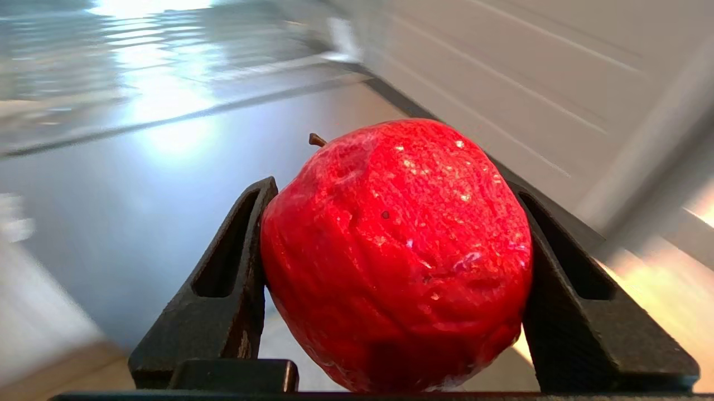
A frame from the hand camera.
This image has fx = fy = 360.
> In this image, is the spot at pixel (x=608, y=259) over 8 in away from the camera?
Yes
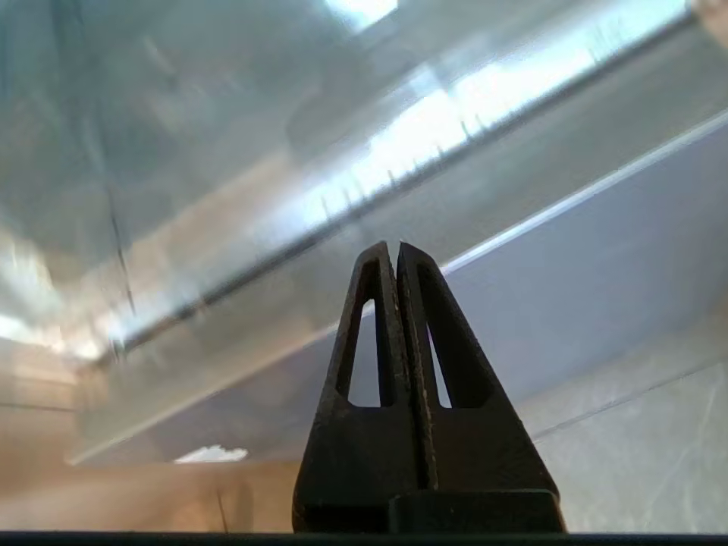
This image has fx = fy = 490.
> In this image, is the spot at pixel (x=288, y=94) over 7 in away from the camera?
Yes
